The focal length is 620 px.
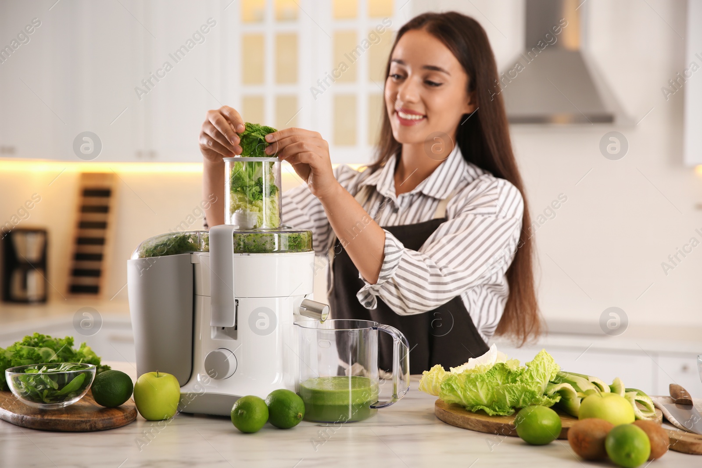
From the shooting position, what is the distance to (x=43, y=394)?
872 mm

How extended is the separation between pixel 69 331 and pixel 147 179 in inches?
33.1

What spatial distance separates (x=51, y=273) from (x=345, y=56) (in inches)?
73.5

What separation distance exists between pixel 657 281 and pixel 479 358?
1895 millimetres

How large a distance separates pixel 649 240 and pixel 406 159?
56.0 inches

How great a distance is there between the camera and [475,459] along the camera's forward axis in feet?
2.49

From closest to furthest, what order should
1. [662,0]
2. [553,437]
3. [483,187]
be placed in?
[553,437] < [483,187] < [662,0]

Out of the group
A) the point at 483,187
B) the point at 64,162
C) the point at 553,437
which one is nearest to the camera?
the point at 553,437

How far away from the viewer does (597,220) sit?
2574mm

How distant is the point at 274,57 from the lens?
2.62 m

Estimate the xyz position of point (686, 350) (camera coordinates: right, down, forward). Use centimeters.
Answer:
(113, 39, 209)

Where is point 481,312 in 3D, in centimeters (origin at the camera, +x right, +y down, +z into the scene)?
(31, 19, 148)

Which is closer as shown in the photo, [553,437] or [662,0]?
[553,437]

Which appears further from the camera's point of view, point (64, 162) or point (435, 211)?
point (64, 162)

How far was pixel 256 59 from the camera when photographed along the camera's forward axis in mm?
2648

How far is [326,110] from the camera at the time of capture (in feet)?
8.41

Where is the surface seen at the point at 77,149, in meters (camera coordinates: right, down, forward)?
(-1.27, -0.39, 2.88)

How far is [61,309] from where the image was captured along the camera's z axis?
2.90 m

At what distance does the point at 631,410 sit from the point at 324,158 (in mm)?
615

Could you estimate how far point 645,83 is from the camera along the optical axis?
2.49 metres

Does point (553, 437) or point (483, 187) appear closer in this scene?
point (553, 437)

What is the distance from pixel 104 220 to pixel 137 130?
68cm

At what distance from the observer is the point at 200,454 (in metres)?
0.77
